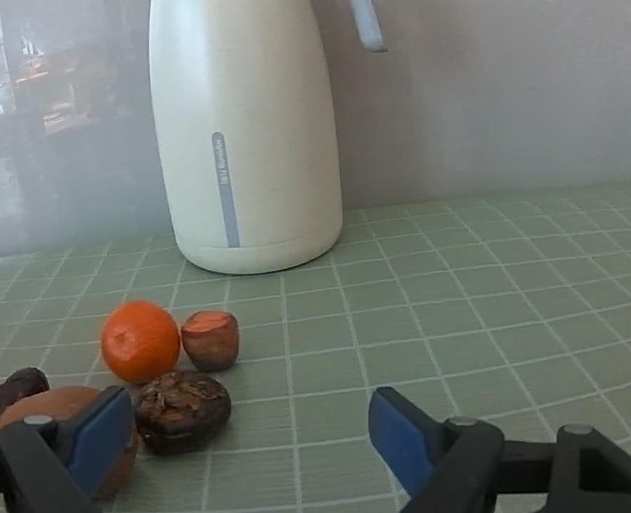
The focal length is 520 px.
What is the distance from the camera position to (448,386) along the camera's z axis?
234 millimetres

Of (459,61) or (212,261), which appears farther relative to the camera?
(459,61)

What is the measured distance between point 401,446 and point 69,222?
442 mm

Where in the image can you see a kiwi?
[66,414]

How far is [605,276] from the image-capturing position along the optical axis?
0.311 meters

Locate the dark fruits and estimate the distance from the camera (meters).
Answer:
[183,411], 0.200 meters

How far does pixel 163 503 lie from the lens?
0.180 metres

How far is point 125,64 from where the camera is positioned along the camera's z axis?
0.414 m

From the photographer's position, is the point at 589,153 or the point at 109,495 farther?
the point at 589,153

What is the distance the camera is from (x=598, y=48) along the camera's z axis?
16.99 inches

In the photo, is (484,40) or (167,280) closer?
(167,280)

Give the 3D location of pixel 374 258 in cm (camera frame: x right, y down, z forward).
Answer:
(4.0, 0.1, 36.1)

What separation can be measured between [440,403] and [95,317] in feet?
0.717

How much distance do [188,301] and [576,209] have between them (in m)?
0.321

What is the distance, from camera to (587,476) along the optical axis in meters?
0.080

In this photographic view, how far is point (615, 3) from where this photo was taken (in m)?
0.414

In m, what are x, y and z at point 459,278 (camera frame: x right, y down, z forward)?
(0.091, 0.013, 0.325)

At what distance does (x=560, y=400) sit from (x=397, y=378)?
3.09 inches

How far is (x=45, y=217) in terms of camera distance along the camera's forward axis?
0.460 metres
